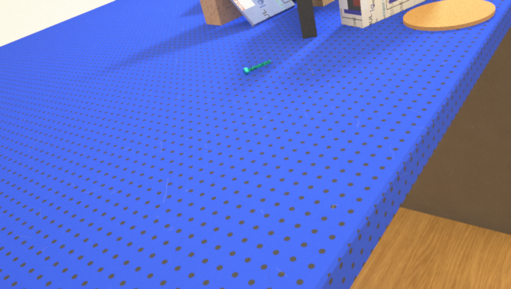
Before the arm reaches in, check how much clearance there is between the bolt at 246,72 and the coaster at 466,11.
roughly 6.1 inches
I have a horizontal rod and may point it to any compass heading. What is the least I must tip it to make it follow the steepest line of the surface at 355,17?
roughly 90°
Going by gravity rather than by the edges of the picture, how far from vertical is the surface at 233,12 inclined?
roughly 0°
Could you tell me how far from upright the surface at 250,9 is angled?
roughly 44°
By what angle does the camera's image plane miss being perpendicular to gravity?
roughly 60°
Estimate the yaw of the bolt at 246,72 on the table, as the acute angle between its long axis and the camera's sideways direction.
roughly 27°
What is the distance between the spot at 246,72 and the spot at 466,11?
roughly 9.5 inches
